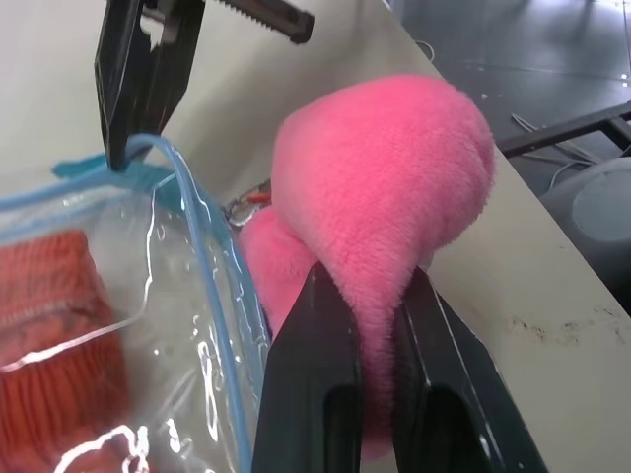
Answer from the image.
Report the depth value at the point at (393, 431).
0.066 m

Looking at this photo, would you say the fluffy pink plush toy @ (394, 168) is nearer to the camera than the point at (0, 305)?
yes

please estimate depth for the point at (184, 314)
0.155 m

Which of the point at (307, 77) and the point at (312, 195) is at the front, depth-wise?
the point at (312, 195)

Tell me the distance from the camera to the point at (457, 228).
0.079 m

